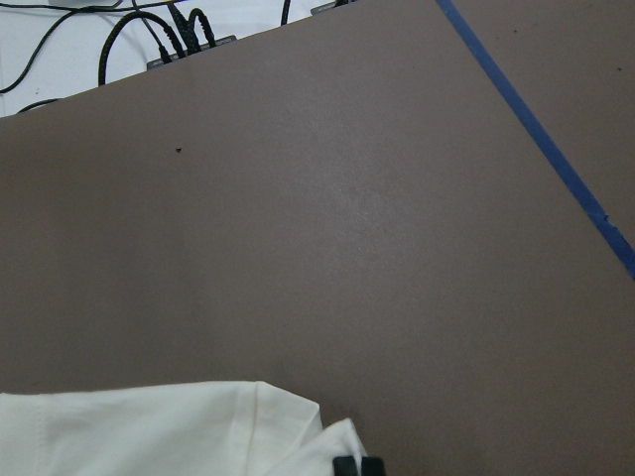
Between the surface at 361,297 and the surface at 425,38, the object deeper in the scene is the surface at 425,38.
In terms of distance to the camera, between the surface at 44,442 and the surface at 291,139 the larger belongs to the surface at 291,139.
In this image, the depth of the surface at 228,149 is roughly 29.8 centimetres.
The photo places the surface at 340,310 at a depth of 24.6 centimetres.
The photo places the surface at 64,384 at a depth of 24.0 centimetres.
